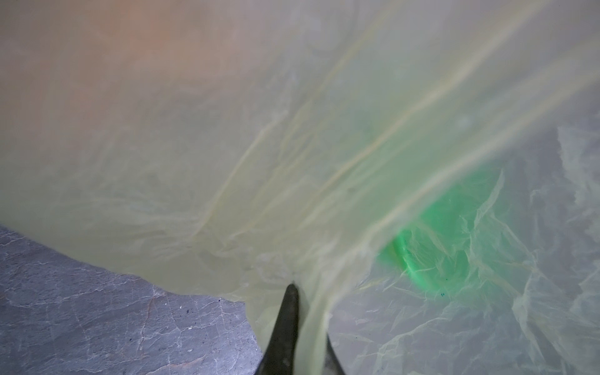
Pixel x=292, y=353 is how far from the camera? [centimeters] 6
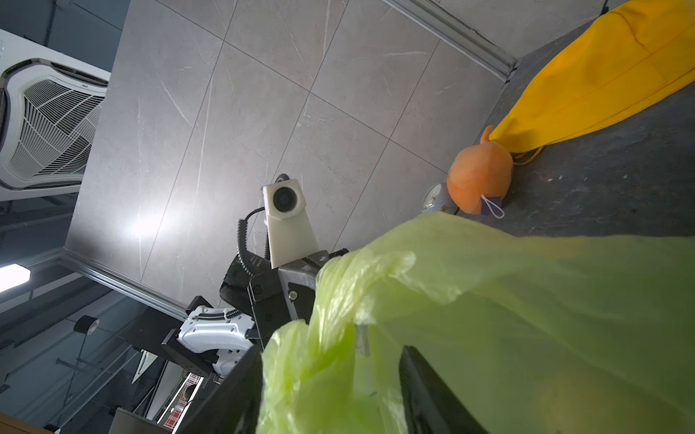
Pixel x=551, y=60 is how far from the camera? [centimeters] 46
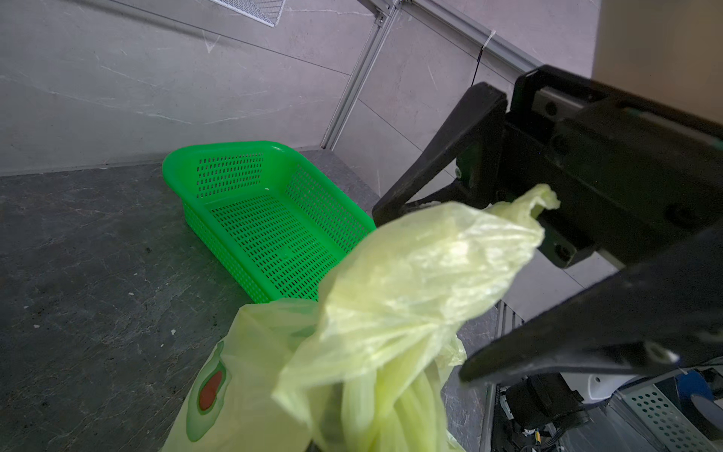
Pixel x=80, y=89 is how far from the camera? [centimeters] 35
